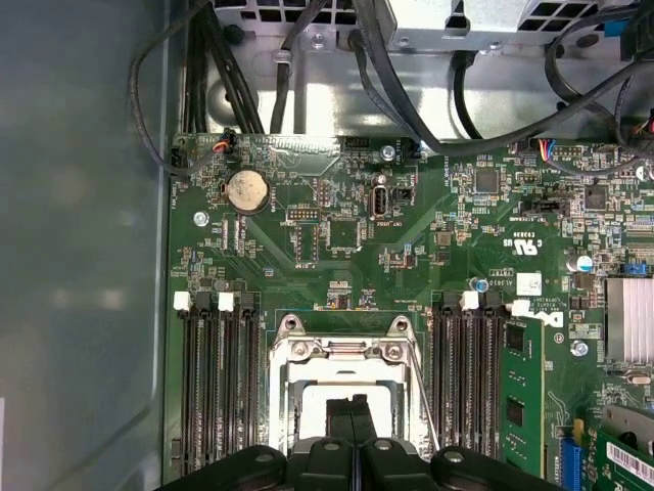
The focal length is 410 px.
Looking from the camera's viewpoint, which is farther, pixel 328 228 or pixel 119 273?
pixel 328 228

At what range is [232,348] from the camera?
200mm

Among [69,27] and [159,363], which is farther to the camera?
[159,363]

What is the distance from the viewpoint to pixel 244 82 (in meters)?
0.218

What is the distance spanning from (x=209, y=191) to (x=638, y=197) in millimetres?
223

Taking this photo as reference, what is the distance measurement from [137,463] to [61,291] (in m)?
0.099

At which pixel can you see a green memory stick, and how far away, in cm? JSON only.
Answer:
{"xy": [516, 400], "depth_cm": 18.8}

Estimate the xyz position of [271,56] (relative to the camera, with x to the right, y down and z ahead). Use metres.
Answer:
(-0.030, -0.108, 0.226)

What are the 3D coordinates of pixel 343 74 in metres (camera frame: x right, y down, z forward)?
(0.010, -0.097, 0.223)

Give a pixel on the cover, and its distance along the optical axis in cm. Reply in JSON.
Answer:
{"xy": [297, 353], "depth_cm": 19.8}

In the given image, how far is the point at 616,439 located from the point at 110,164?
23.8 cm

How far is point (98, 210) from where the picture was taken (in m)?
0.144

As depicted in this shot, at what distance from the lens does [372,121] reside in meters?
0.222

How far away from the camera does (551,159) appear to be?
193 millimetres

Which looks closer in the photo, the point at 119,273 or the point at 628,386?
the point at 119,273

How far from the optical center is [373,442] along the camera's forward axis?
0.110m

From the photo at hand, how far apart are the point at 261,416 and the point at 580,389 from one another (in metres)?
0.164

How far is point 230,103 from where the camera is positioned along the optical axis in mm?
219

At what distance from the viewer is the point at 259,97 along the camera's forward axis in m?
0.226
